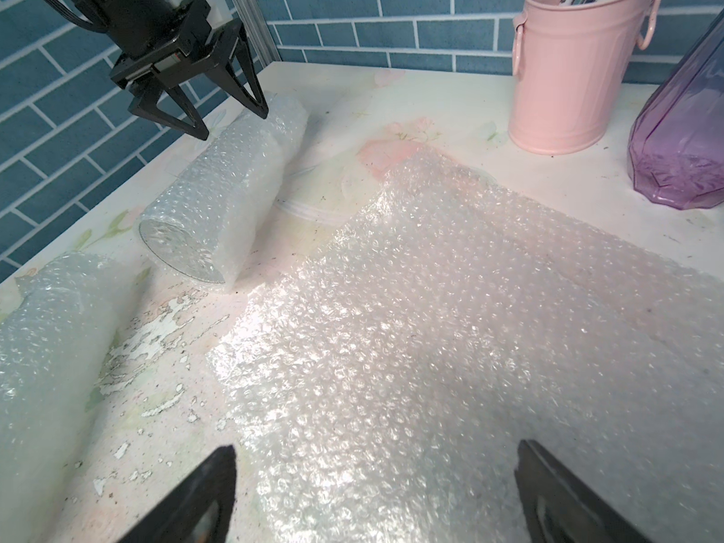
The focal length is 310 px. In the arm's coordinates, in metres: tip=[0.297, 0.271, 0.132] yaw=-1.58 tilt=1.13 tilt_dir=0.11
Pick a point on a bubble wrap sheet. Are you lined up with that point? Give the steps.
Bubble wrap sheet: at (474, 325)
Going straight down, the gripper lands at: (416, 492)
Error right in the picture ≈ 0.053 m
Error up in the picture ≈ 0.099 m
Picture right, in the arm's axes = (cos(yaw), sin(yaw)) = (cos(-1.58), sin(-1.58)) = (-0.009, -1.000)
Picture up, in the arm's axes = (-sin(yaw), cos(yaw)) = (1.000, -0.009)
Move = error right * picture right + error up * picture up = 0.053 * (-0.009, -1.000) + 0.099 * (1.000, -0.009) = (0.099, -0.054) m
New position = tip + move = (0.297, 0.271) + (0.099, -0.054) = (0.396, 0.217) m
Distance to move = sqrt(0.099^2 + (-0.054)^2) = 0.113 m
Lined up (within 0.02 m)? 0.113 >= 0.02, so no
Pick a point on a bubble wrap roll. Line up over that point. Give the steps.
Bubble wrap roll: at (199, 225)
Going straight down, the gripper lands at: (416, 492)
Error right in the picture ≈ -0.164 m
Error up in the picture ≈ 0.179 m
Picture right, in the arm's axes = (cos(yaw), sin(yaw)) = (cos(-1.58), sin(-1.58)) = (-0.009, -1.000)
Picture up, in the arm's axes = (-sin(yaw), cos(yaw)) = (1.000, -0.009)
Move = error right * picture right + error up * picture up = -0.164 * (-0.009, -1.000) + 0.179 * (1.000, -0.009) = (0.180, 0.162) m
New position = tip + move = (0.297, 0.271) + (0.180, 0.162) = (0.477, 0.433) m
Distance to move = sqrt(0.180^2 + 0.162^2) = 0.242 m
Lined up already (within 0.02 m)? 0.242 >= 0.02, so no
